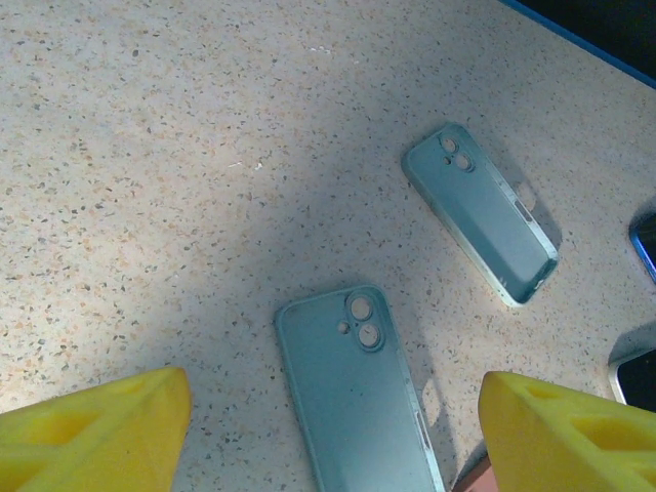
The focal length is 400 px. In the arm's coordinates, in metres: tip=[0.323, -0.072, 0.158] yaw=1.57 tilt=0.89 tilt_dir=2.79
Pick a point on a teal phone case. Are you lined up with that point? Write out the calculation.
Teal phone case: at (354, 390)
Where the gripper would land, going straight down: (231, 389)
Gap right in the picture ≈ 0.074 m
Gap up in the picture ≈ 0.001 m
Picture right, in the arm's axes = (cos(yaw), sin(yaw)) = (cos(1.57), sin(1.57)) = (0.001, 1.000)
Picture up, in the arm's axes = (-sin(yaw), cos(yaw)) = (-1.000, 0.001)
Move = gap right · picture right + gap up · picture up = 0.074 · (0.001, 1.000) + 0.001 · (-1.000, 0.001) = (-0.001, 0.074) m
New position = tip + move = (0.323, -0.072) + (-0.001, 0.074) = (0.322, 0.002) m
Length of the move = √((-0.001)² + 0.074²) = 0.074 m
Lined up (within 0.02 m)? 0.074 ≥ 0.02, so no
